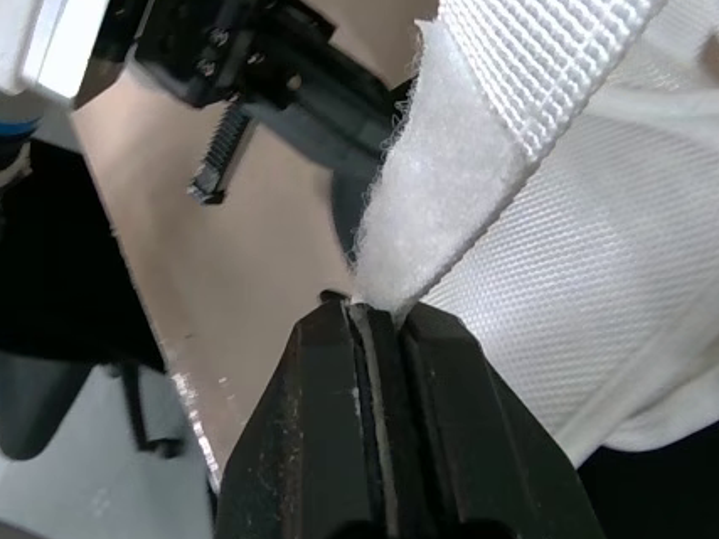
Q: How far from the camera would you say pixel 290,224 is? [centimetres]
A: Approximately 26.4 cm
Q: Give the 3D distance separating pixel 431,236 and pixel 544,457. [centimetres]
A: Approximately 2.7 cm
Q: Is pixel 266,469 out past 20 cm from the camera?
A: Nope
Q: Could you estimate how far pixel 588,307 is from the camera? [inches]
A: Approximately 6.5 in
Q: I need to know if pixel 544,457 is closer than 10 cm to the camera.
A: Yep
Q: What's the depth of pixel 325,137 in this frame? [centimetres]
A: Approximately 19.6 cm
